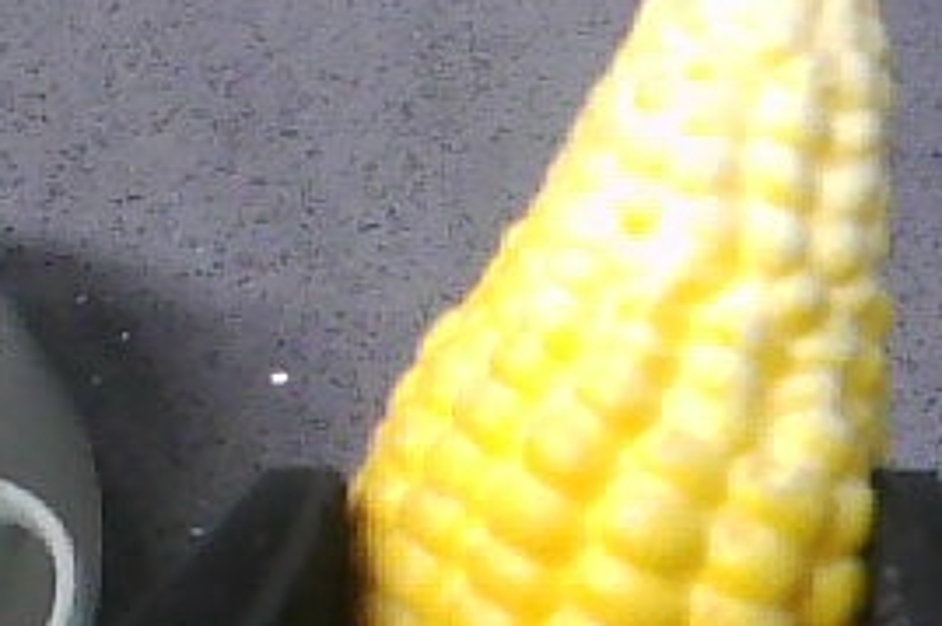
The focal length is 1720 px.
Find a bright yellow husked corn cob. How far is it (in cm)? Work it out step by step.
Location: (611, 491)
Edge pixels: (373, 454), (865, 523)
Span in the image = √((865 − 373)² + (523 − 454)²) = 497 px
Physical span ≈ 3.2 cm
Distance from the camera = focal length × physical span ÷ span in the image = 1720 × 3.2 ÷ 497 = 11.1 cm
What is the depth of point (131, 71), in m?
0.649
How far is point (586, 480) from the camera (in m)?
0.106
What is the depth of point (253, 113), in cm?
63.5
